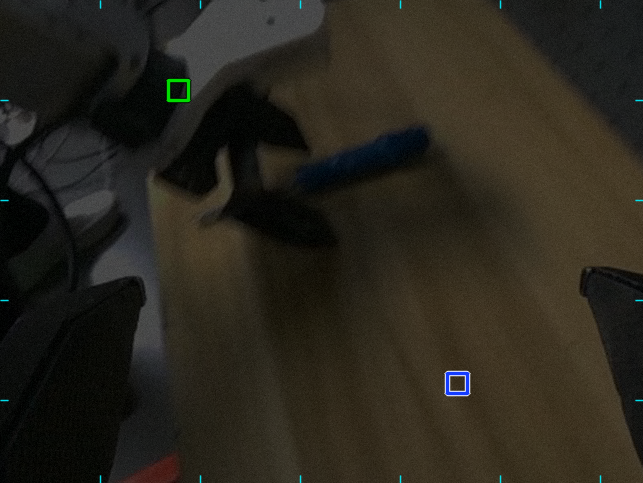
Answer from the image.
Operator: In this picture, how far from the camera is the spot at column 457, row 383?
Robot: about 0.293 meters
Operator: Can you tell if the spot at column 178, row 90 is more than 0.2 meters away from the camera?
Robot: yep
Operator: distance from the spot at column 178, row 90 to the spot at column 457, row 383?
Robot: about 0.184 meters
